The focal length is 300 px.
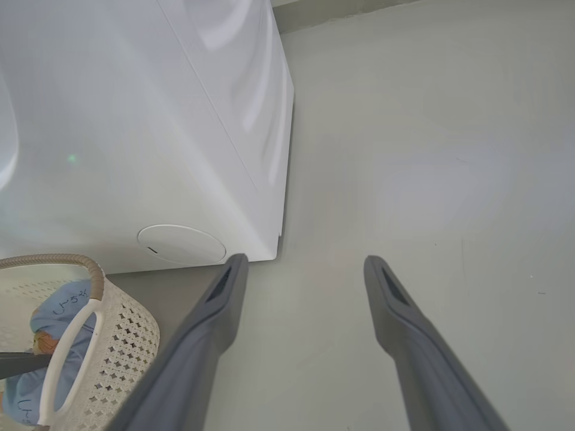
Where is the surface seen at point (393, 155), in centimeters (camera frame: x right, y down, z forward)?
(17.4, -9.9, 47.8)

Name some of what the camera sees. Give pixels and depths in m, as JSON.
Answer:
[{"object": "basket", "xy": [129, 342], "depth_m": 0.333}, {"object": "washing machine", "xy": [123, 120], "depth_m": 0.221}, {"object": "blue clothes", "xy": [54, 307], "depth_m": 0.343}]

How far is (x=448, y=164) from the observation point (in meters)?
0.43

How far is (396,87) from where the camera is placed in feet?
1.92

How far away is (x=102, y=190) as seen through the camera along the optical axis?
0.948 ft

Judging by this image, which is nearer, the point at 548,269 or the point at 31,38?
the point at 31,38

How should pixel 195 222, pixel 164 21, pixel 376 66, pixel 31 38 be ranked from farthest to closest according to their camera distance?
1. pixel 376 66
2. pixel 195 222
3. pixel 164 21
4. pixel 31 38

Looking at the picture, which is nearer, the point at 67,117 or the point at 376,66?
the point at 67,117

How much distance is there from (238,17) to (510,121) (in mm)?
436

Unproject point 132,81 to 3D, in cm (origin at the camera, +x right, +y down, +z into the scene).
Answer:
(-10.2, -8.8, 19.3)

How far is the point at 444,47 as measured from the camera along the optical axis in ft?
2.02

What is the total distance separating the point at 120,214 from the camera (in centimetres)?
32.1

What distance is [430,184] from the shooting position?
423mm

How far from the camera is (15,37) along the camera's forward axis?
0.563ft

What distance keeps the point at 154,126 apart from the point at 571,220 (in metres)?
0.46

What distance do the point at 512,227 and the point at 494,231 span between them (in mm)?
22

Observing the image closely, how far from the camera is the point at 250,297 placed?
394 millimetres

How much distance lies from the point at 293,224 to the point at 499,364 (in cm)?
29.4
